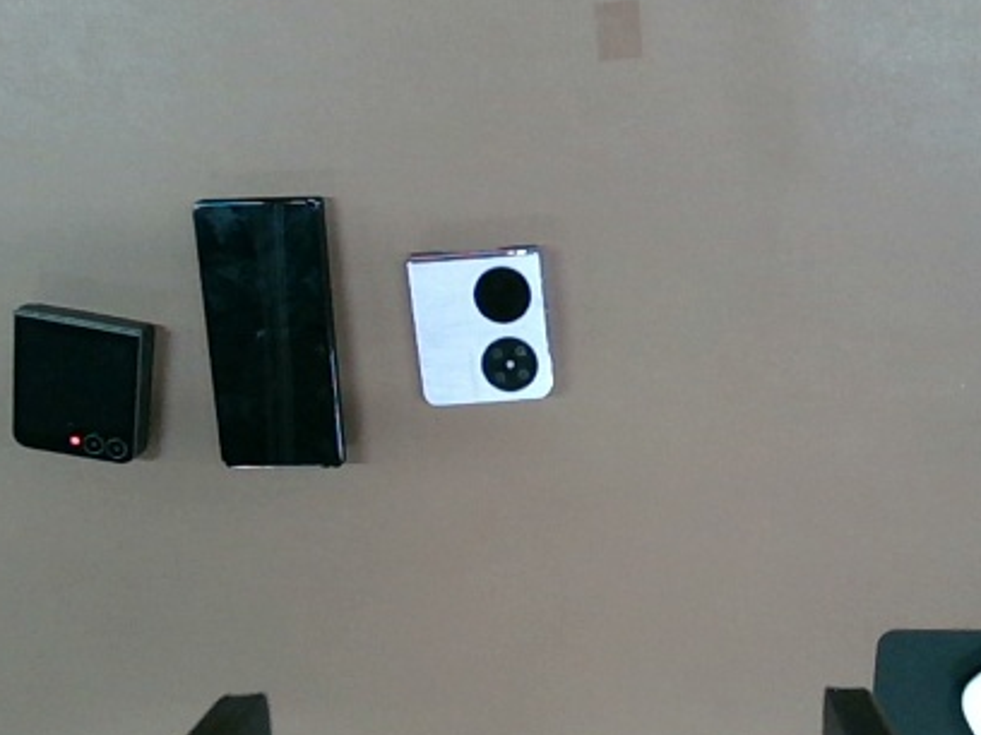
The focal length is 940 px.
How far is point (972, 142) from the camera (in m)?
0.512
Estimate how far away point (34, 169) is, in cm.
51.5
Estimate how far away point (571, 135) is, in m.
0.511
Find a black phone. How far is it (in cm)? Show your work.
Pixel: (263, 260)
Edges: (258, 198), (281, 463)
Apparent span = sqrt((281 - 258)**2 + (463 - 198)**2) = 266 px
Physical span ~ 15.3 cm
Distance = focal length * physical span / apparent span = 940 * 15.3 / 266 = 54.1 cm
